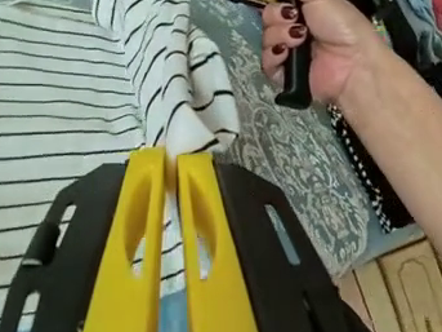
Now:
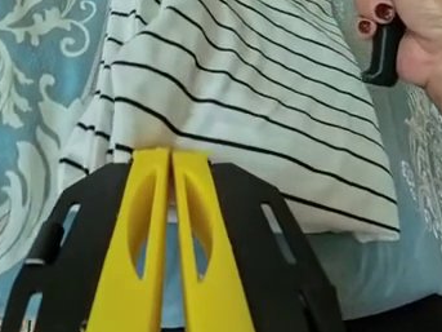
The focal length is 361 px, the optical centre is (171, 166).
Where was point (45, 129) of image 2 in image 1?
out of view
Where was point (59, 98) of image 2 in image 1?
out of view
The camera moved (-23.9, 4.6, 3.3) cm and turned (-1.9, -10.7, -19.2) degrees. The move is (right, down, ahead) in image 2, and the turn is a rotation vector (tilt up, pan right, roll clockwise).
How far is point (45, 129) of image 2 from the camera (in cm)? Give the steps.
Same point in image 1: out of view, so can't triangulate
Depth ≈ 26.0 cm
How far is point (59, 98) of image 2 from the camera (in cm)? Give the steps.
Same point in image 1: out of view, so can't triangulate
Depth ≈ 27.4 cm
